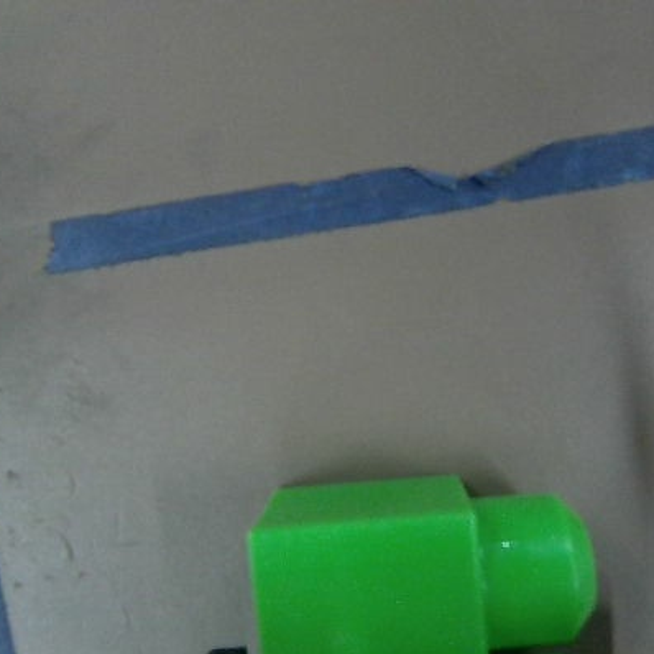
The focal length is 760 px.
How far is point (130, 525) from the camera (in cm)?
15.7
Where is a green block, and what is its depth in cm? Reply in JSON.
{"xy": [390, 584], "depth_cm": 12.7}
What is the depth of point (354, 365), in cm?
15.3
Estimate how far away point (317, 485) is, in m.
0.154
